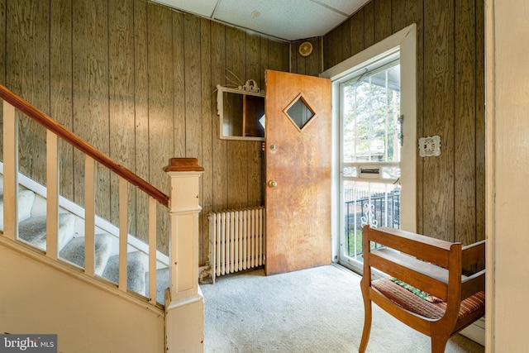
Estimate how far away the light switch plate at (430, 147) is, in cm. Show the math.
Opposite edges: (418, 146), (441, 146)
True size ≈ 16.5 cm
Size in the image = 441 - 418 = 23 px
Focal length ≈ 220 px
Depth = focal length × true size / size in the image = 220 × 16.5 / 23 = 157.8 cm
